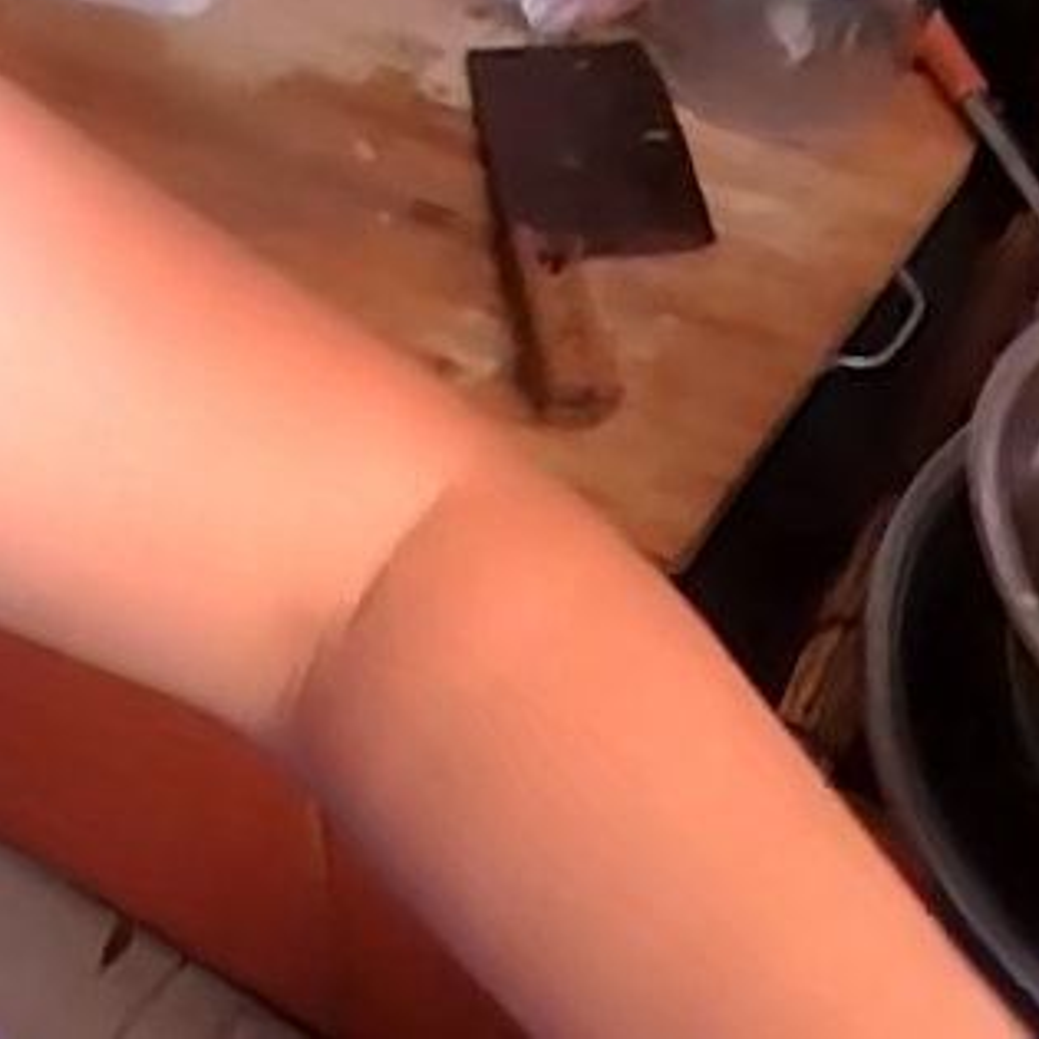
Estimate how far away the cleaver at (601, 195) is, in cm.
93.9
